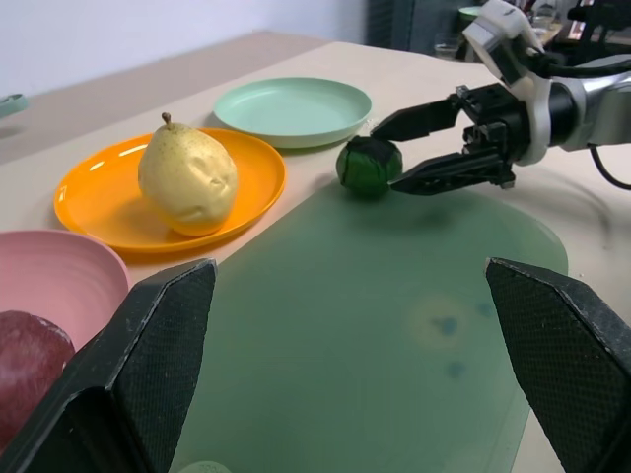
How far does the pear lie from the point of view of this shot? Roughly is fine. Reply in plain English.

Roughly 27 cm from the viewpoint.

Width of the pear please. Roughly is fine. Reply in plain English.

Best guess: 7 cm.

